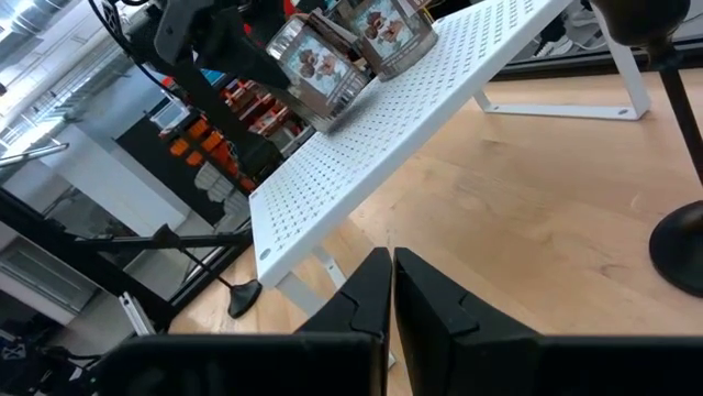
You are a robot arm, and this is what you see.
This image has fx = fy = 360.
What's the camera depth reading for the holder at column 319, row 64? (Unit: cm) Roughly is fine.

Roughly 33 centimeters from the viewpoint.

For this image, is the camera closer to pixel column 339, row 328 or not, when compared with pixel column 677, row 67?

yep

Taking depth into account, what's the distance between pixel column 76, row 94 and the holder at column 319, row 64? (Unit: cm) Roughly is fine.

It's about 468 centimeters.

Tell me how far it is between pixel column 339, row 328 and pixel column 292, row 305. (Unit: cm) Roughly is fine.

Looks like 43 centimeters.

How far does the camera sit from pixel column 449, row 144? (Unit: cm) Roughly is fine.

Its depth is about 50 centimeters.

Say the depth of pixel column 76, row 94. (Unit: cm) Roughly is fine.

The camera is 381 centimeters from pixel column 76, row 94.

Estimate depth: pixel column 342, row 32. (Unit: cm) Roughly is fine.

34 centimeters, roughly.

